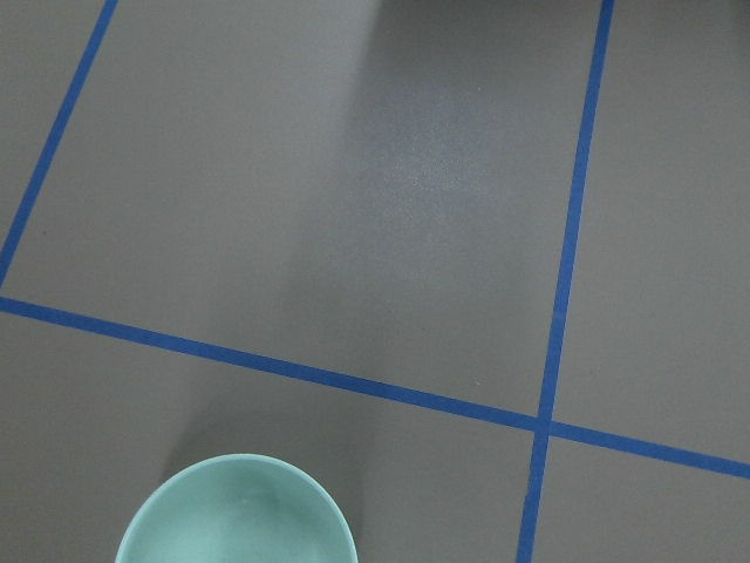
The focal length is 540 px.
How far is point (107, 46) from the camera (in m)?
0.429
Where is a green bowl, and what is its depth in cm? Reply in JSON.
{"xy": [238, 507], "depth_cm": 35.2}
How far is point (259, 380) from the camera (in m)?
0.375
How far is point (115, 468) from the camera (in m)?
0.359
